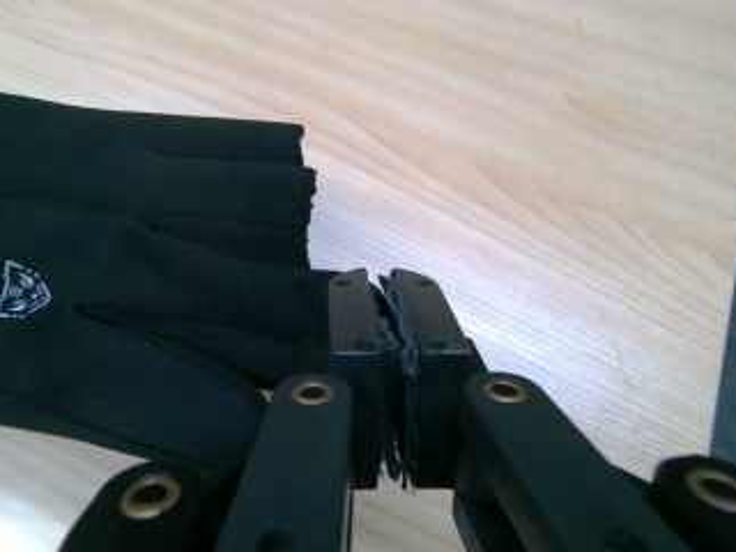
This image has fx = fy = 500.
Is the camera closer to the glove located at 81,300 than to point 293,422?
nope

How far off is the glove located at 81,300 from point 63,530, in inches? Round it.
approximately 3in

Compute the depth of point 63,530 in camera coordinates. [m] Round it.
approximately 0.14m

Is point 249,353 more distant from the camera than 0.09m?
yep

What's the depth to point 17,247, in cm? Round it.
approximately 17cm

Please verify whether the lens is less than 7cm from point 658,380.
nope

